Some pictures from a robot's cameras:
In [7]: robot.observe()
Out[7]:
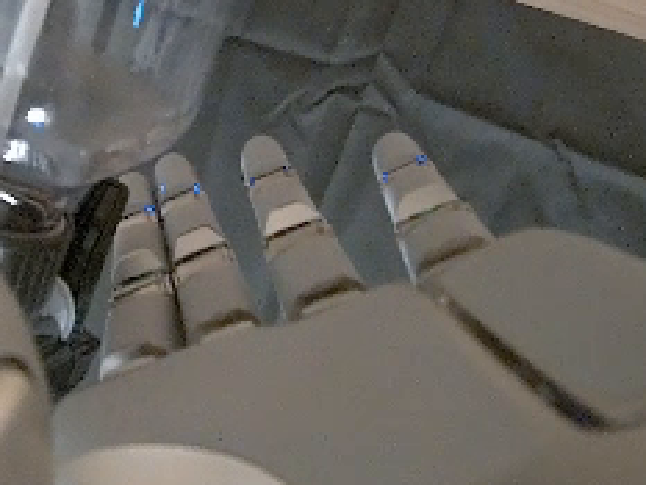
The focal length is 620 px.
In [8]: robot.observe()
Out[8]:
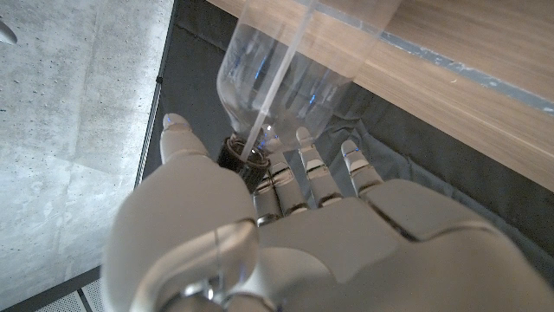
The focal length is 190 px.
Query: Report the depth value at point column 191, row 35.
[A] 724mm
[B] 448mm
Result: [A]
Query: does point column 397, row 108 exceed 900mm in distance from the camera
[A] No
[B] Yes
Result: [A]
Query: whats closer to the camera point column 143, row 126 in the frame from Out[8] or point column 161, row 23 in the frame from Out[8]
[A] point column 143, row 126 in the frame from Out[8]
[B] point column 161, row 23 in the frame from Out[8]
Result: [B]
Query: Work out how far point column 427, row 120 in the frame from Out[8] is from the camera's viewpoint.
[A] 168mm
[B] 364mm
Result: [B]
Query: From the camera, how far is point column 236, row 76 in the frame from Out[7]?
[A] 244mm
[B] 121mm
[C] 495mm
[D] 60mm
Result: [C]
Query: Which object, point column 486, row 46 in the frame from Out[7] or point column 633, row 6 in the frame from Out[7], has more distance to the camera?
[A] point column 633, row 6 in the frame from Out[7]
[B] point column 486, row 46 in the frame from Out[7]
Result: [B]
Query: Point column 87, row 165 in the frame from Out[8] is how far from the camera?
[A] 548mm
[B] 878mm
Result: [B]
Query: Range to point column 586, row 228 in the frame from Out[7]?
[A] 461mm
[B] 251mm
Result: [A]
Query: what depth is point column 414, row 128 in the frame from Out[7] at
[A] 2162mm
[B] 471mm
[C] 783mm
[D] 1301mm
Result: [B]
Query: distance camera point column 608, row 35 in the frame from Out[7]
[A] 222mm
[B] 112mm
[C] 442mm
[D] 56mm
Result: [C]
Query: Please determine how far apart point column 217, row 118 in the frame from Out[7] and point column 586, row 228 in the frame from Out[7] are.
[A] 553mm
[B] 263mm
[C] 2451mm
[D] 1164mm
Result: [B]
